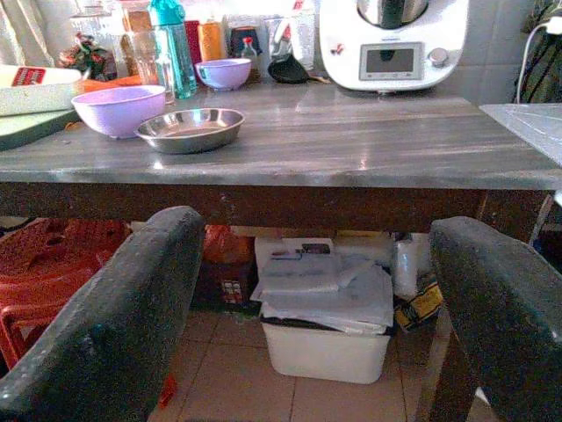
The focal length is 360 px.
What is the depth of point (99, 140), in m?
0.551
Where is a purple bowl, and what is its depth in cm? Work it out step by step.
Pixel: (114, 112)
Edges: (80, 116), (163, 108)
Size in pixels = √((163 - 80)² + (116 - 108)²) = 83 px
Physical size ≈ 11.7 cm
Depth = focal length × physical size / size in pixels = 360 × 11.7 / 83 = 50.7 cm
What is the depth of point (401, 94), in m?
0.706
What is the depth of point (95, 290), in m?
0.062
